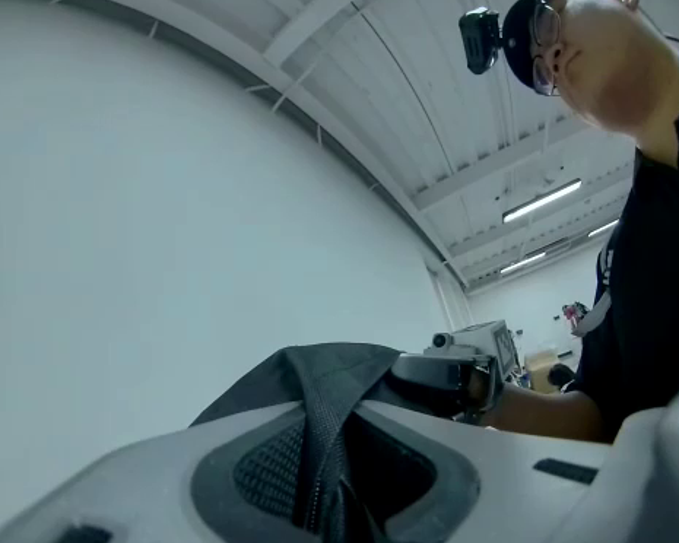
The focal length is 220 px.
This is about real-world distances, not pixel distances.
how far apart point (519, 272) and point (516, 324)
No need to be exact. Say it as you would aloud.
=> one hundred eleven centimetres
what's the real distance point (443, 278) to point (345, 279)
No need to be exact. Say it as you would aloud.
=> three hundred four centimetres
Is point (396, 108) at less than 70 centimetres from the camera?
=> no
